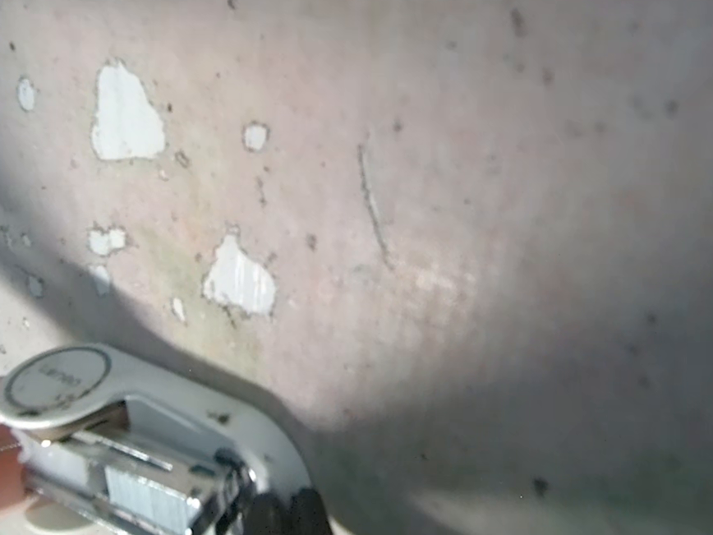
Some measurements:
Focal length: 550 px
excess range of pixel (377, 433) relative to pixel (471, 222) = 2.0 centimeters
camera range to pixel (163, 316) = 11.0 centimeters
pixel (569, 116) range from camera = 6.2 centimeters
camera range to pixel (487, 435) = 8.2 centimeters
sensor-to-pixel (215, 394) distance = 10.4 centimeters
estimated 3D distance, pixel (163, 316) to pixel (568, 204) = 7.8 centimeters
